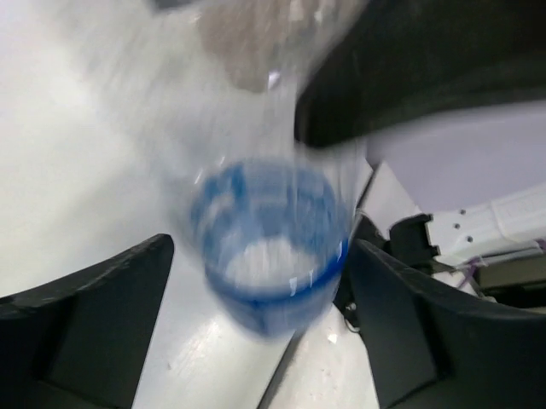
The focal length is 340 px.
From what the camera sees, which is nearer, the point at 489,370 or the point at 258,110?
the point at 489,370

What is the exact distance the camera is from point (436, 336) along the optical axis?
0.07 metres

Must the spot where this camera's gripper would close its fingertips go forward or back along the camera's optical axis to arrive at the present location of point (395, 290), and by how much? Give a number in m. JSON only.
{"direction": "back", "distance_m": 0.054}

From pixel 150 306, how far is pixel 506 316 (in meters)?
0.11

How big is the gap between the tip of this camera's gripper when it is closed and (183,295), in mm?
226

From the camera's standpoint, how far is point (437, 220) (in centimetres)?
44.5

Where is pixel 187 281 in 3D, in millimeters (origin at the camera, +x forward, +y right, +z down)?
(353, -90, 78)

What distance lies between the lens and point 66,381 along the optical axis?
0.250 feet

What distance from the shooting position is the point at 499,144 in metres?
0.62

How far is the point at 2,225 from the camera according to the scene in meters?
0.27

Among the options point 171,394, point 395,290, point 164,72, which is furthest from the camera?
point 164,72

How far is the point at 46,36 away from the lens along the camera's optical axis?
0.34 meters

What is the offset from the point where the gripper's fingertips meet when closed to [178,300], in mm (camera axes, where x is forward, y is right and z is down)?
(191, -90, 78)

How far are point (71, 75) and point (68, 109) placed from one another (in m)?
0.04

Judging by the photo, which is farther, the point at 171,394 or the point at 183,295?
the point at 183,295

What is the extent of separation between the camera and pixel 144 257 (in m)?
0.12

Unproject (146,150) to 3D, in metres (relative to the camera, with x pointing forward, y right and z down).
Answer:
(0.372, -0.141, -0.064)

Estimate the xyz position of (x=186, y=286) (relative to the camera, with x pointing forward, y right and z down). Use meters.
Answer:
(0.350, -0.091, 0.083)

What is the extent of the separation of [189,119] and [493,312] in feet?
1.36

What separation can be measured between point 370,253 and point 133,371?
9.2 cm

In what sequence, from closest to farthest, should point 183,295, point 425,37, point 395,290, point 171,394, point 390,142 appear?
point 425,37
point 395,290
point 171,394
point 183,295
point 390,142

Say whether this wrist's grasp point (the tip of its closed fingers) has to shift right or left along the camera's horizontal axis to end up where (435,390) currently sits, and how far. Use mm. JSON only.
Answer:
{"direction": "right", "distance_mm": 42}

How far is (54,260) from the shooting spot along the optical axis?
28.0 centimetres

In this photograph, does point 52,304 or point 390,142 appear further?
point 390,142

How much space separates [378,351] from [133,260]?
0.285ft

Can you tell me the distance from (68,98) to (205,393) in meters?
0.32

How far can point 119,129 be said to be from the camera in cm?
35.9
